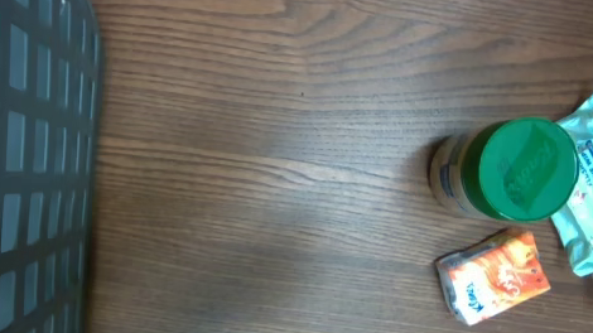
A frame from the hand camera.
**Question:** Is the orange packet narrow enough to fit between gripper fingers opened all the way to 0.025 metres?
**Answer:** no

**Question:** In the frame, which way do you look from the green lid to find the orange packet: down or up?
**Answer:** down

